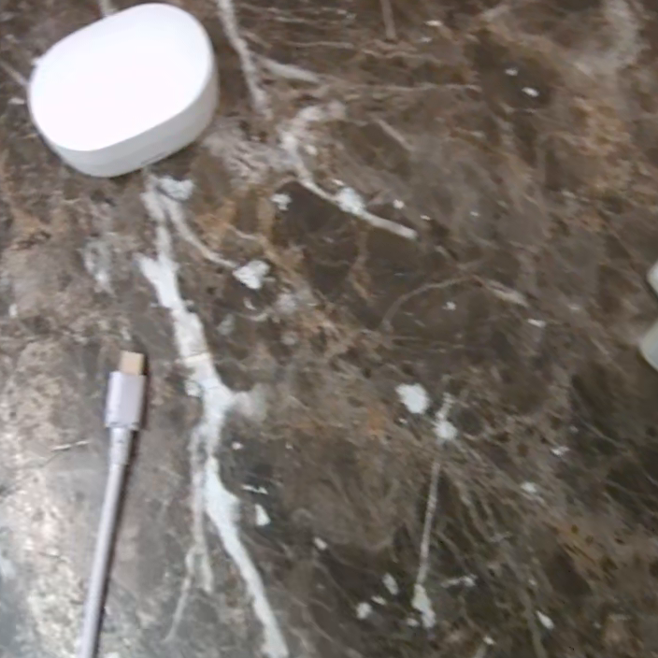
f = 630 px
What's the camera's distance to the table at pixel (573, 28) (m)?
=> 0.214
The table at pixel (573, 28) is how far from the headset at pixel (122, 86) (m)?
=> 0.153
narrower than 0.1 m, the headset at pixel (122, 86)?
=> yep
